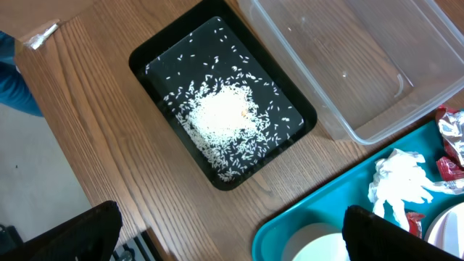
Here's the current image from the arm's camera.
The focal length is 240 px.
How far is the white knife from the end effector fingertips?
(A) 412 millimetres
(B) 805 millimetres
(A)
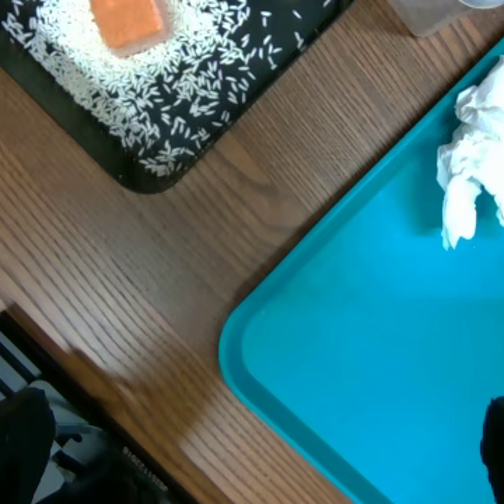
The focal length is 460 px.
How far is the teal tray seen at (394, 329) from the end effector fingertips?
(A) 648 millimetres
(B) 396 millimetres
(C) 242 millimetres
(C)
